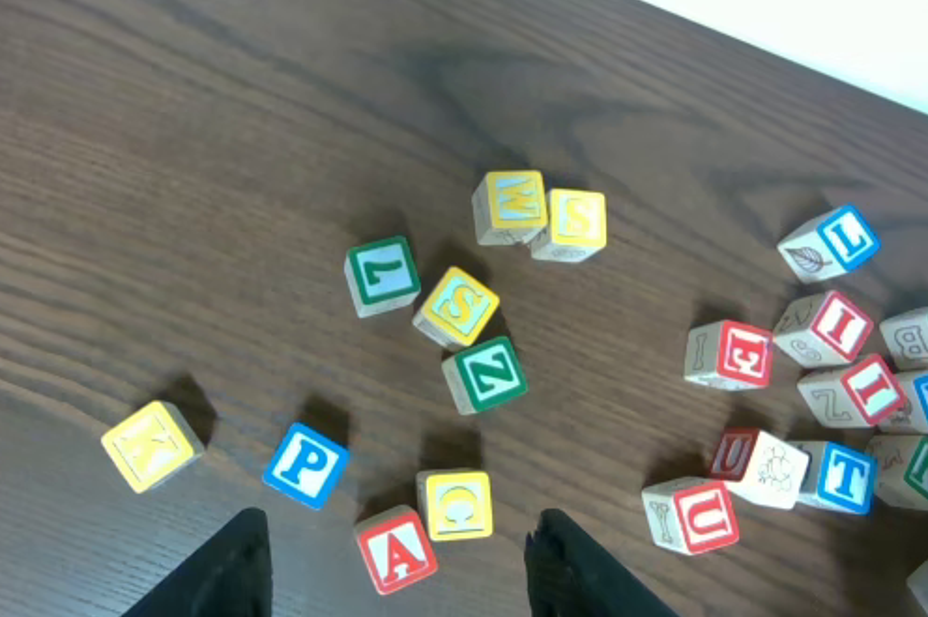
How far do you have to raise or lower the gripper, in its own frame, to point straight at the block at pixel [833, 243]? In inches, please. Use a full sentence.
The up/down move of the end effector in its own frame that lines it up with the block at pixel [833, 243] is 1.3 inches down.

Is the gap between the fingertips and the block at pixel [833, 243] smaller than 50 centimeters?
yes

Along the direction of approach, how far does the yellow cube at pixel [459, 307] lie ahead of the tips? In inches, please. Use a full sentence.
Along the gripper's pointing direction, the yellow cube at pixel [459, 307] lies ahead of the fingertips by 8.0 inches.

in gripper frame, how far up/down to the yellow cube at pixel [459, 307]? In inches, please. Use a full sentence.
In the gripper's own frame, the vertical correction needed to align with the yellow cube at pixel [459, 307] is 1.9 inches down.

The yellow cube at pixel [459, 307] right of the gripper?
yes

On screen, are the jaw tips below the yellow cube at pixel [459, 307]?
Yes.

